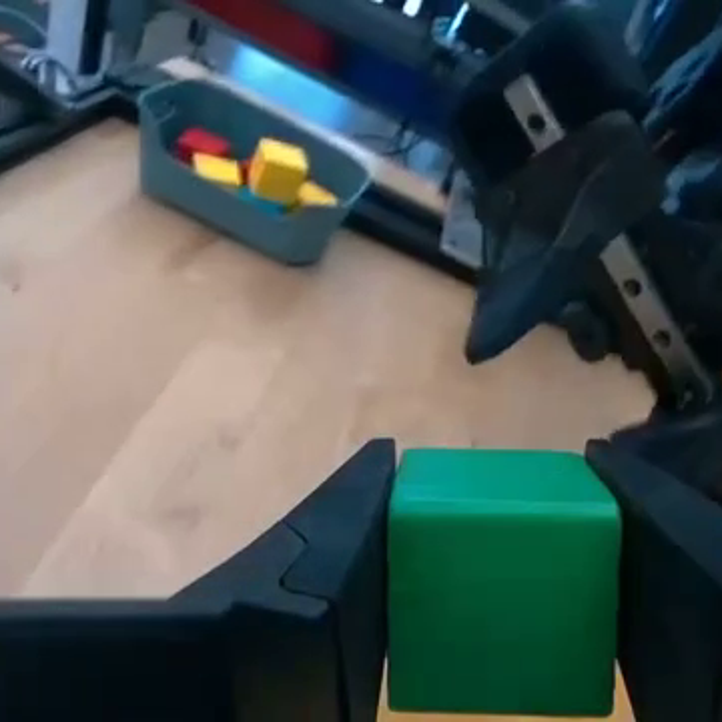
**Question:** What does the yellow block at (277, 167) measure across?
(a) 1.5 inches
(b) 2.3 inches
**Answer:** (a)

**Question:** Depth comparison between the green cube at (500, 514) and the yellow block at (277, 167): which is farther?
(a) the green cube
(b) the yellow block
**Answer:** (b)

**Question:** Taking depth into account, what's the distance between the yellow block at (277, 167) and the green cube at (500, 514)?
(a) 28.6 inches
(b) 16.1 inches
**Answer:** (b)

